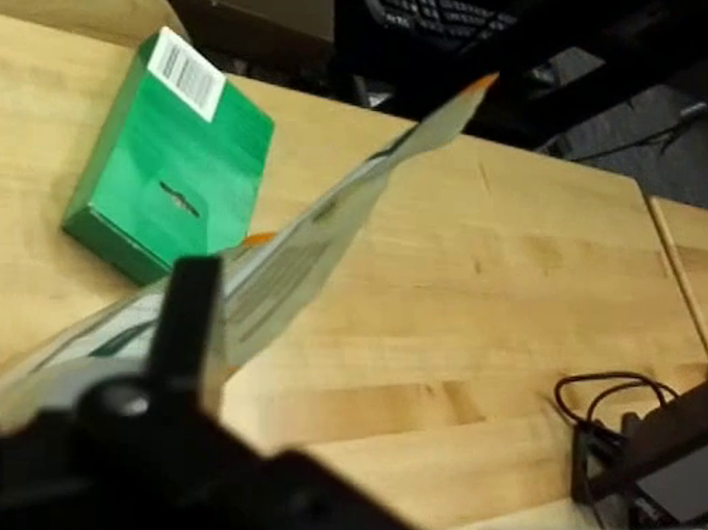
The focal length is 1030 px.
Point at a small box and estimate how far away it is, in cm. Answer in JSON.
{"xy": [166, 189], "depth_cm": 46.6}
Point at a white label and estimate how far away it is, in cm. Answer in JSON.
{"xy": [179, 65], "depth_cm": 51.0}
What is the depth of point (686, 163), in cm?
383.9
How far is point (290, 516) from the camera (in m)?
0.088
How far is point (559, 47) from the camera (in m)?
1.330
